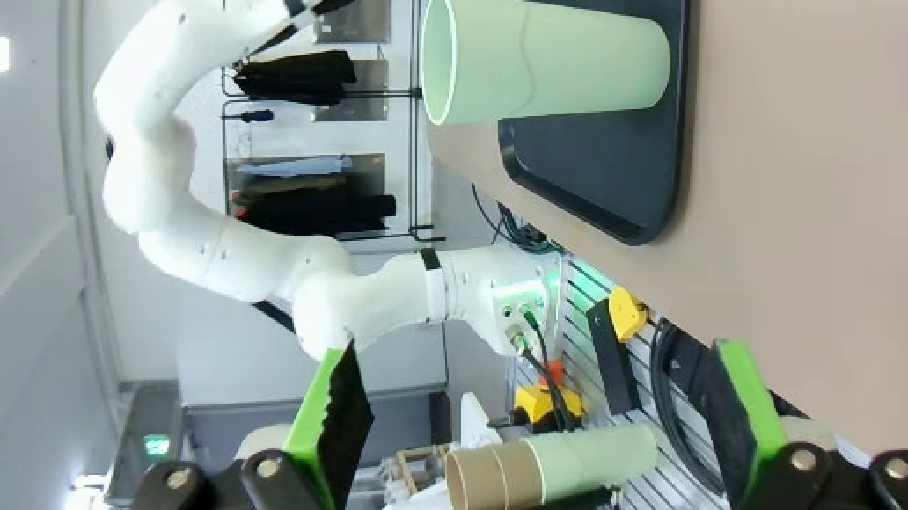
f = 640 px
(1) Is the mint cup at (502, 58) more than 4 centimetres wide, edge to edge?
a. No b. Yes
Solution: b.
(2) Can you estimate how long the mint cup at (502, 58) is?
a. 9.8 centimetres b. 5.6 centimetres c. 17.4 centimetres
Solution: c.
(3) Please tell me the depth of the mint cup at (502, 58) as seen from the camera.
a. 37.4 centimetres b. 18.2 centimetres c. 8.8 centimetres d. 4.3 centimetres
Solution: a.
